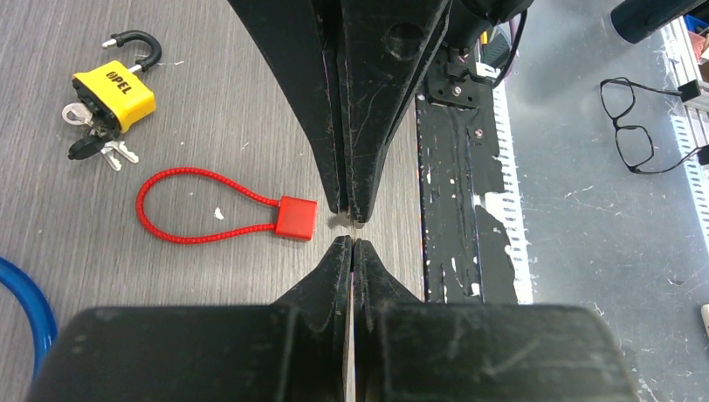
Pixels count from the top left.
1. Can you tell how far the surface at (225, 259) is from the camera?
approximately 305 mm
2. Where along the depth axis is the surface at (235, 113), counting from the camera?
approximately 342 mm
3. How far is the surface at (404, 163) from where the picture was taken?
approximately 392 mm
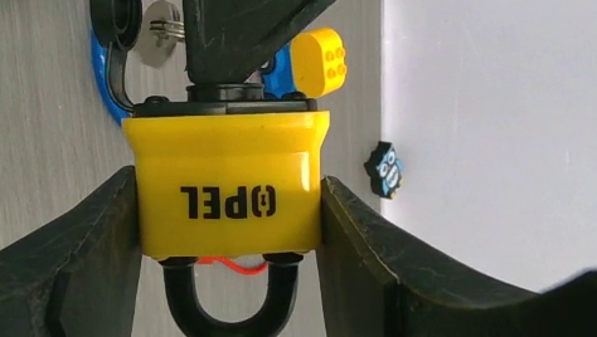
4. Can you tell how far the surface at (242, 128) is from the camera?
approximately 122 mm
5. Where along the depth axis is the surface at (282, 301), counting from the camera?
approximately 143 mm
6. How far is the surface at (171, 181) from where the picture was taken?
approximately 124 mm
